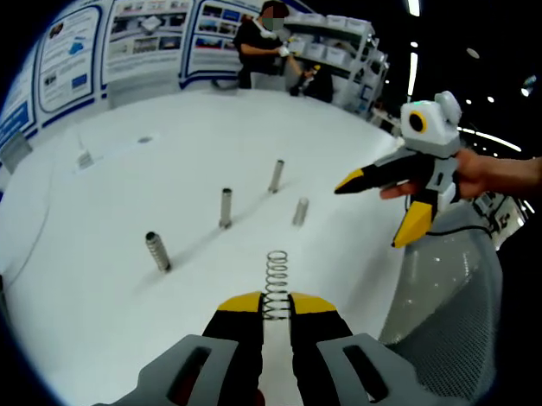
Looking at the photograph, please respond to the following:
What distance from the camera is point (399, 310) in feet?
0.603

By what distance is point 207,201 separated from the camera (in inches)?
10.38

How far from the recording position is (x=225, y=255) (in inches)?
8.11

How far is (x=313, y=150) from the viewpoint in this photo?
19.34 inches

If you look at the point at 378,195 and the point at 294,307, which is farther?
the point at 378,195

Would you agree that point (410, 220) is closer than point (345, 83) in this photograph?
Yes

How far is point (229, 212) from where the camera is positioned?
0.725 ft

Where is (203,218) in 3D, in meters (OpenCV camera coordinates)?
(-0.092, 0.020, 0.240)

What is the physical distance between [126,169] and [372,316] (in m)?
0.473

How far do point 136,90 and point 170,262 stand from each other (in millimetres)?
974

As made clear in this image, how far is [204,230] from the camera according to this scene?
226mm

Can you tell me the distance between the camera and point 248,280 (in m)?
0.189

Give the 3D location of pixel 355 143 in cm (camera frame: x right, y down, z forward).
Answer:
(34.8, -24.5, 67.3)

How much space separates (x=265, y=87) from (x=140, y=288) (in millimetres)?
1583

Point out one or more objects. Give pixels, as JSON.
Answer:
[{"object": "held spring", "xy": [277, 270]}]

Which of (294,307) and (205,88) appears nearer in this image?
(294,307)

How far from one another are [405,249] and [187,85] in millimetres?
2454

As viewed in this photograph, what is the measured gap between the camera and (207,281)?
0.177 meters
